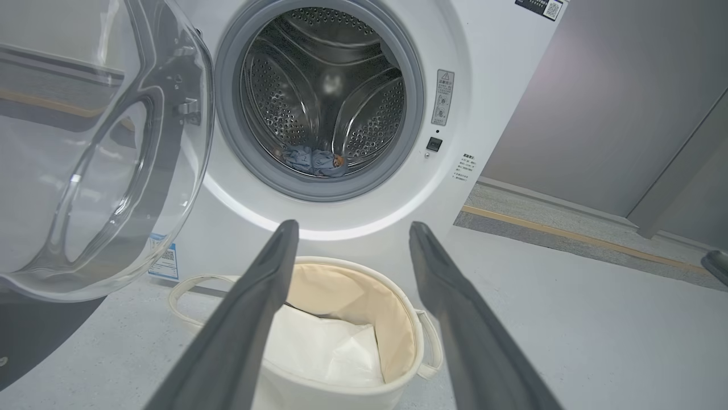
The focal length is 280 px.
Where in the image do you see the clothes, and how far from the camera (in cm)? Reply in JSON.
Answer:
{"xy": [312, 161], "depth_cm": 58.6}

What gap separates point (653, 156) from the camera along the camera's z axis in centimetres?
142.8

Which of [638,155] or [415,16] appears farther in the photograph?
[638,155]

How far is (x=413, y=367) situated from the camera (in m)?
0.402

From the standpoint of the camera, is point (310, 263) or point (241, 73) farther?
point (310, 263)

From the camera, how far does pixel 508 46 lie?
1.300 feet

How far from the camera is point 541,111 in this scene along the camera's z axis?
4.353ft

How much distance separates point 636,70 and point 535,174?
62.3 cm

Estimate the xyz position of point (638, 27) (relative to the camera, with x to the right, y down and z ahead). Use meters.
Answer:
(1.172, -0.727, 1.112)

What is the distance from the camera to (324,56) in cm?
69.5

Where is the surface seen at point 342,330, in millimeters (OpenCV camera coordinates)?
(-44, 283, 589)

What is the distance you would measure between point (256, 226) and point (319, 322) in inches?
9.69

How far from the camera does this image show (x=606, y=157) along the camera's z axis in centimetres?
143.1

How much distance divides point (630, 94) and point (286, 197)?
1664 millimetres

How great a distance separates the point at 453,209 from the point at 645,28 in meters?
1.405

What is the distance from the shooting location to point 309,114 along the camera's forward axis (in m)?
0.777

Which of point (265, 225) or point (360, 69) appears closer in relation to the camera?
point (265, 225)

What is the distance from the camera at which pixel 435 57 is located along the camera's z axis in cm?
41.7
